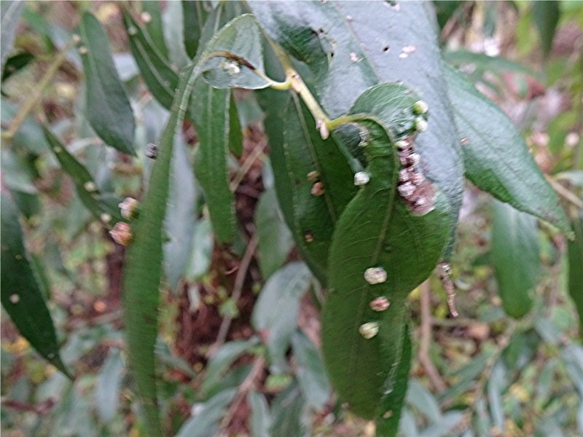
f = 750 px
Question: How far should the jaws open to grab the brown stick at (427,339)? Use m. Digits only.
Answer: 0.005

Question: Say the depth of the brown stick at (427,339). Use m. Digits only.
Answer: 0.371

